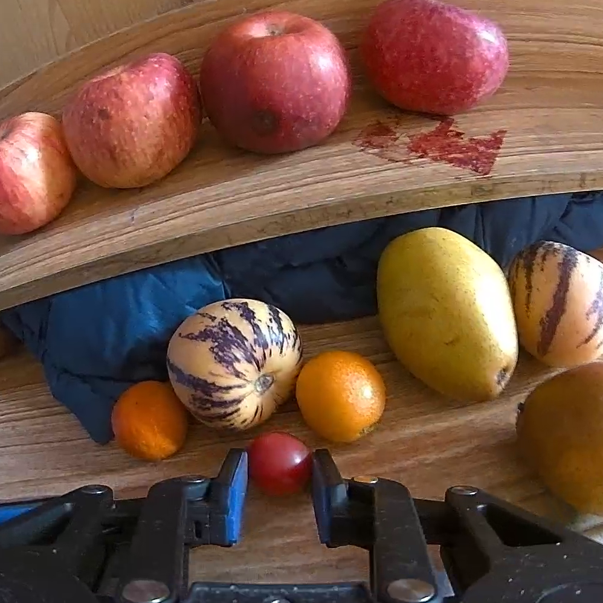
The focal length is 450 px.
To grasp the striped melon @ (x=235, y=354), what opening width is needed? No need to be exact.
2 inches.
Is the small orange @ (x=339, y=393)'s width bigger than 0.51 inches? Write 1 for yes and 0 for no.
1
Depth to the striped melon @ (x=235, y=354), please. No need to be exact.
6 inches.
